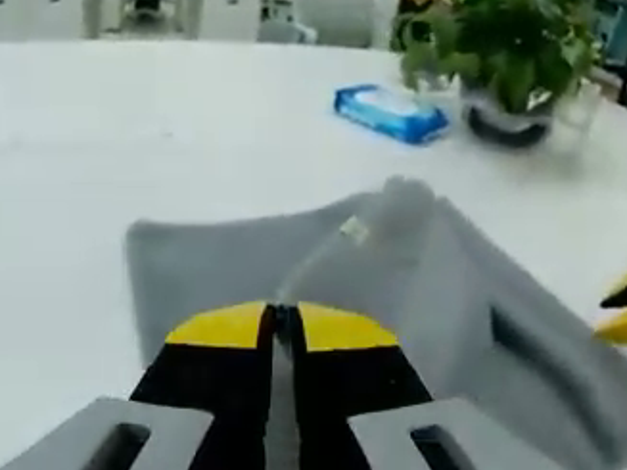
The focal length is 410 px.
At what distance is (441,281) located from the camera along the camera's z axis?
323mm

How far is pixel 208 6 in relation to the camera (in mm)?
2299

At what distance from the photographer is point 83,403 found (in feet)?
0.631

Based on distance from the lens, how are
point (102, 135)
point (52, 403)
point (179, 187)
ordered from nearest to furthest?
point (52, 403) < point (179, 187) < point (102, 135)

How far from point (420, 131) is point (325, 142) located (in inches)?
6.06

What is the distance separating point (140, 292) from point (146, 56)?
68.9cm

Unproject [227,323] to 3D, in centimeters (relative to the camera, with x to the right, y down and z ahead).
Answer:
(-2.2, 2.4, 10.4)

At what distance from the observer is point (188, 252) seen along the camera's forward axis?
0.311 meters

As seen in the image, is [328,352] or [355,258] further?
[355,258]

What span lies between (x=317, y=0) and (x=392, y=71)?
1427mm

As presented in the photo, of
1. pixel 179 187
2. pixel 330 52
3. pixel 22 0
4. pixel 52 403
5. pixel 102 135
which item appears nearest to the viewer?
pixel 52 403

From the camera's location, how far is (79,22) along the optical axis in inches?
76.89

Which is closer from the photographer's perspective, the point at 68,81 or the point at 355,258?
the point at 355,258

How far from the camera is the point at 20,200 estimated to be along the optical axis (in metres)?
0.312

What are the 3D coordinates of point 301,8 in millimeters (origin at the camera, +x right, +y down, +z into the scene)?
(-48, -1272, 2054)

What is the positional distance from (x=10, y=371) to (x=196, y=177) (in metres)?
0.278

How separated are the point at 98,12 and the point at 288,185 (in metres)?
2.979

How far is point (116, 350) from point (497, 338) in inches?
10.41

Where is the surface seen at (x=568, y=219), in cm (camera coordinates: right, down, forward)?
(33.5, 0.1, 46.2)

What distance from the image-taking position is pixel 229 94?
63.6cm

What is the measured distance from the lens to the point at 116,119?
488 mm

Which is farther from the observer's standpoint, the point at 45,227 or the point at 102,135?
the point at 102,135

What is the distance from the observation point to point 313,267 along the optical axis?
0.321 metres
